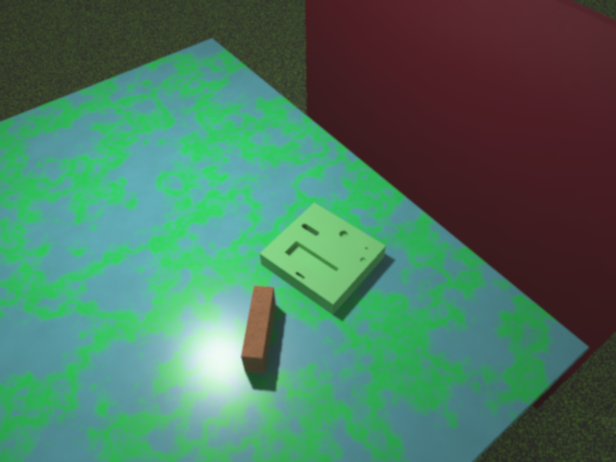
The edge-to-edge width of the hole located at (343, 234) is 1.5 cm.
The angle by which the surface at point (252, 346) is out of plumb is 90 degrees.
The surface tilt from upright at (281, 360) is 90 degrees.
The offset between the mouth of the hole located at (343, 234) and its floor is 0.8 cm.
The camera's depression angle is 52 degrees.
